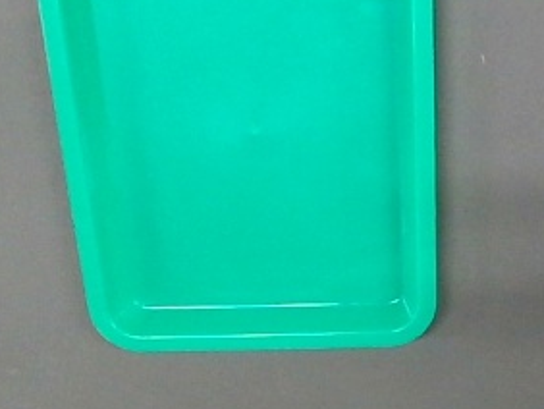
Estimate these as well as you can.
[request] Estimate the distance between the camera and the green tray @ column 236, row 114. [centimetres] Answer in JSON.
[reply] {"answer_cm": 56.1}
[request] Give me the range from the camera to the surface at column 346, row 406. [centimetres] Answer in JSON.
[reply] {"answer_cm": 61.4}
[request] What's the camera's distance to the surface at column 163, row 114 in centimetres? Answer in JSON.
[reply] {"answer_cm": 57.0}
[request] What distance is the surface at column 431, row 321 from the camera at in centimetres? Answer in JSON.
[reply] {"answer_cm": 55.5}
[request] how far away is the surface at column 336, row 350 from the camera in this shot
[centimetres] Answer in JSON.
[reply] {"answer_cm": 60.1}
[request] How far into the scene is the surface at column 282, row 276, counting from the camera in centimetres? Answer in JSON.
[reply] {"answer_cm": 59.0}
